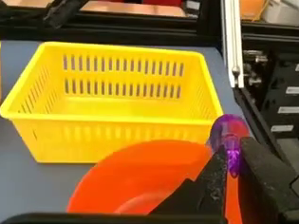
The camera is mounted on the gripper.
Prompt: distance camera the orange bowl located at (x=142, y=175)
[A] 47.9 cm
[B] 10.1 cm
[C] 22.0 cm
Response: [C]

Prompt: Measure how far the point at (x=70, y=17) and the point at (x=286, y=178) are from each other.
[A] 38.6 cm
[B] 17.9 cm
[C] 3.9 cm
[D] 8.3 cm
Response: [A]

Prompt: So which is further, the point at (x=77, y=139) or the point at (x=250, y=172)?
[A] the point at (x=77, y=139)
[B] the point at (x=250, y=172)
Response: [A]

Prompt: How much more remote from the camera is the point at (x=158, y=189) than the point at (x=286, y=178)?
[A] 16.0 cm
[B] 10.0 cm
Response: [A]

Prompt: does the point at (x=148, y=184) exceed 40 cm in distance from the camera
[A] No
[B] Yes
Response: [A]

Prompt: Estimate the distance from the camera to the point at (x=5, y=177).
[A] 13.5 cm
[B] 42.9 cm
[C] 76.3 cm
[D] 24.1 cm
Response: [D]

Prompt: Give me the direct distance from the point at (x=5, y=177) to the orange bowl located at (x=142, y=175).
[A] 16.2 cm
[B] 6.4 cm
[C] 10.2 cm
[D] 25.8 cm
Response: [C]

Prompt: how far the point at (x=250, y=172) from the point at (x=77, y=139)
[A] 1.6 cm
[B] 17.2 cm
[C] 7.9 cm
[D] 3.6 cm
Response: [B]

